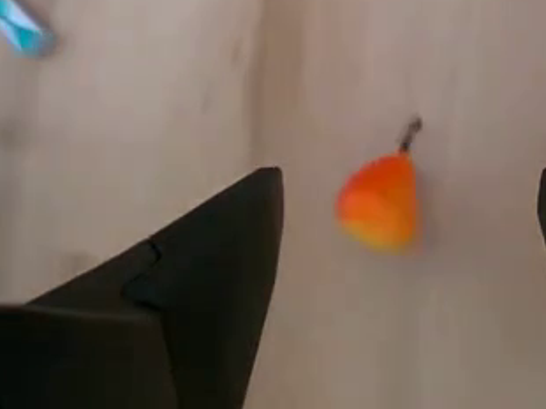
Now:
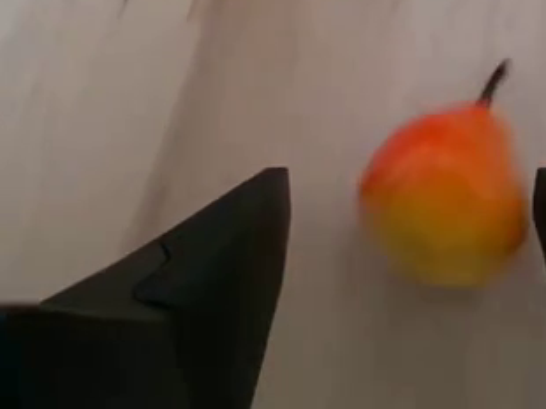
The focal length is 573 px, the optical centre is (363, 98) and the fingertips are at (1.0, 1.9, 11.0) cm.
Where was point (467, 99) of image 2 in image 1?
[393, 150]
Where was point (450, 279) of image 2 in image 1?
[386, 254]
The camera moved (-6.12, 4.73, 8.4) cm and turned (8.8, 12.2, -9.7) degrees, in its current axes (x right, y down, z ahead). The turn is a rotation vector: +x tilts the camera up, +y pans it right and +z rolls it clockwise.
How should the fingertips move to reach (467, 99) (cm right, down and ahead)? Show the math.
Match in image 1: (393, 150)
Lens distortion: small
With the camera's turn undone = (393, 150) rotated by (-8.8, -12.2, 9.7) degrees = (252, 236)
Shift in x = 252 - 467 = -215 px
Pixels from centre = 252 - 363 = -111 px
Depth = (focal length * move right - pixels from centre * move ahead) / shift = (573 * (-6.12) - (-111) * 8.4) / (-215) = (-3506.76 - (-932.4)) / (-215) = -2574.36 / (-215) = 12.0 cm
Right of the camera = (x - centre x) * depth / focal length = (467 - 363) * 12.0 / 573 = 2.2 cm
Down from the camera = (y - centre y) * depth / focal length = (99 - 98) * 12.0 / 573 = 0.0 cm
Offset = (right, down, depth) - fingertips = (2.2, 0.0, 12.0) - (1.0, 1.9, 11.0) = (1.2, -1.9, 1.0) cm
If I closed now, would that point be between the fingertips? no
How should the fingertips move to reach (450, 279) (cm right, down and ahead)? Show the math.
Match in image 1: (386, 254)
Lens distortion: small
With the camera's turn undone = (386, 254) rotated by (-8.8, -12.2, 9.7) degrees = (224, 349)
Shift in x = 224 - 450 = -226 px
Pixels from centre = 224 - 363 = -139 px
Depth = (focal length * move right - pixels from centre * move ahead) / shift = (573 * (-6.12) - (-139) * 8.4) / (-226) = (-3506.76 - (-1167.6)) / (-226) = -2339.16 / (-226) = 10.4 cm
Right of the camera = (x - centre x) * depth / focal length = (450 - 363) * 10.4 / 573 = 1.6 cm
Down from the camera = (y - centre y) * depth / focal length = (279 - 98) * 10.4 / 573 = 3.3 cm
Offset = (right, down, depth) - fingertips = (1.6, 3.3, 10.4) - (1.0, 1.9, 11.0) = (0.6, 1.4, -0.6) cm
If I closed now, would that point be between the fingertips? maybe
